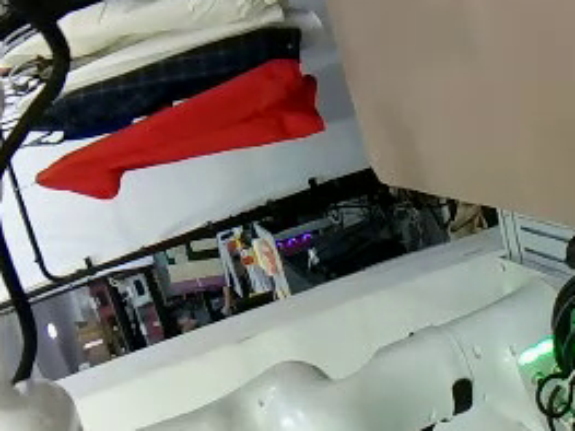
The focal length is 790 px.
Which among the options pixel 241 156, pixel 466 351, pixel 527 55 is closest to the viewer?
pixel 527 55

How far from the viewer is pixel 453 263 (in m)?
2.102

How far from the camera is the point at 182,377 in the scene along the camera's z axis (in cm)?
195.7

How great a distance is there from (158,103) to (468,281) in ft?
3.116

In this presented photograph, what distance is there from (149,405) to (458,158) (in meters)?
1.379

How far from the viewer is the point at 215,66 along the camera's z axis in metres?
1.992

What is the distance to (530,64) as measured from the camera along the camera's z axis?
0.595m

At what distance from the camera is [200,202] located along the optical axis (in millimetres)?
2860

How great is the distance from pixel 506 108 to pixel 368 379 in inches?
14.97

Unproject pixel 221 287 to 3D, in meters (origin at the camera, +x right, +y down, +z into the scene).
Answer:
(-0.328, 0.351, 3.891)

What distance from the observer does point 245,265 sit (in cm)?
359.9

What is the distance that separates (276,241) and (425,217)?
26.42 inches

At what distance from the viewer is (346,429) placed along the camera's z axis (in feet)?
2.741

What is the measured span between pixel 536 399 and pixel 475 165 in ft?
1.057

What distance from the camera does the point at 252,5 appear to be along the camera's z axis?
1.907 m

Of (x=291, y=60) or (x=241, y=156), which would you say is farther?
(x=241, y=156)

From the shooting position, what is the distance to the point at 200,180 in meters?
2.855

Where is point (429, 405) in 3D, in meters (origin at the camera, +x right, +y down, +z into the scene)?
(0.166, 0.223, 0.895)

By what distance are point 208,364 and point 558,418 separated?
1.192 metres

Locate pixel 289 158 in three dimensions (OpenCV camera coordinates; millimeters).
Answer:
(5, -214, 2952)

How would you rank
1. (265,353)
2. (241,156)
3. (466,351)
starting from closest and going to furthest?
(466,351) < (265,353) < (241,156)

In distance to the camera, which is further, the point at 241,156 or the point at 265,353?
the point at 241,156

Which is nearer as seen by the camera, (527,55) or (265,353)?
(527,55)
